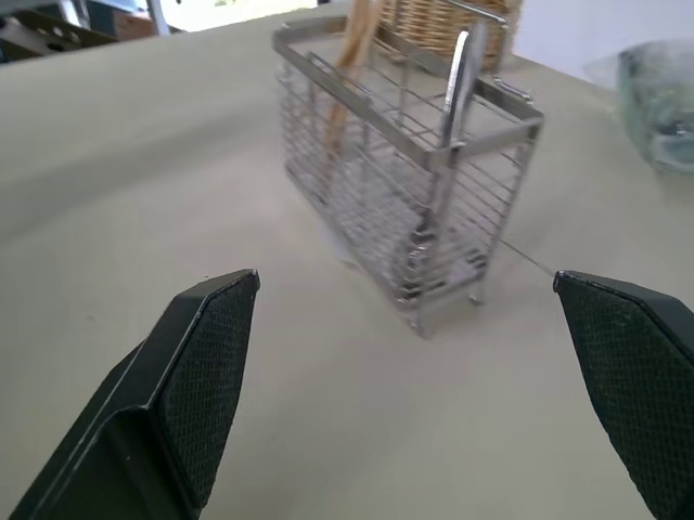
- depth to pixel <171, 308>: 7 cm
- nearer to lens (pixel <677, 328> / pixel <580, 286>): pixel <677, 328>
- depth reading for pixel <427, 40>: 60 cm
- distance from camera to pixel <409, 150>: 22 cm
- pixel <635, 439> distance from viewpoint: 7 cm
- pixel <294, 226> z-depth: 38 cm
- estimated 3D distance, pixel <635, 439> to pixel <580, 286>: 3 cm
